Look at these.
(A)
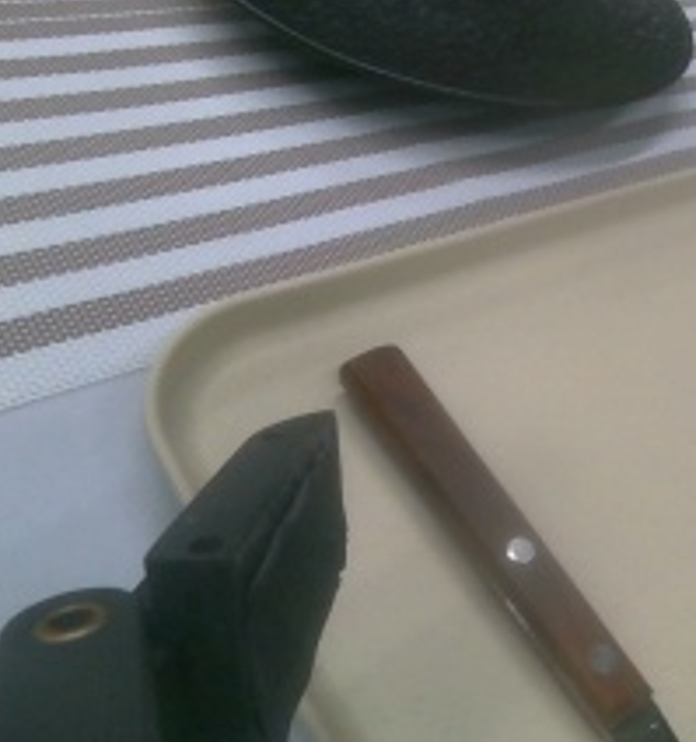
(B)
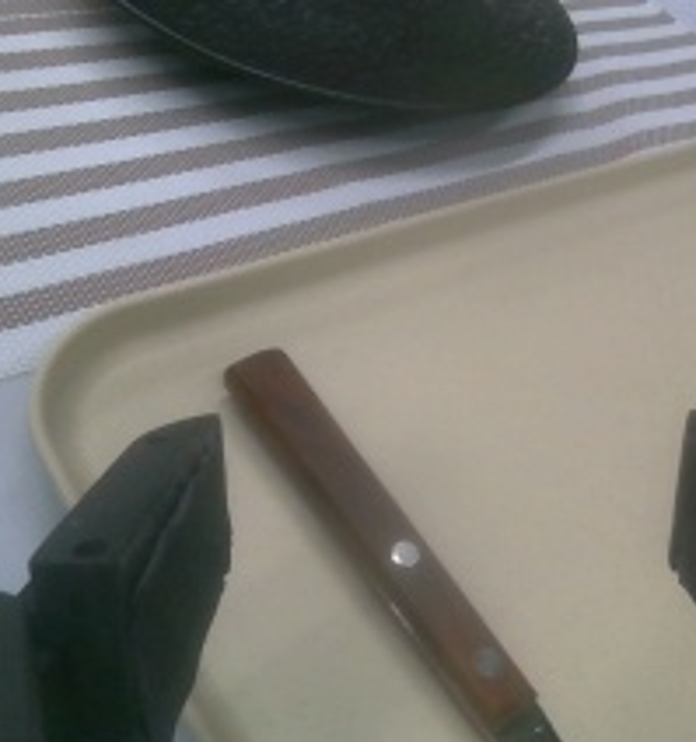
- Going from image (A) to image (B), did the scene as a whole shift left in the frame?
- yes
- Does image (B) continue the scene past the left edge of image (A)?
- no
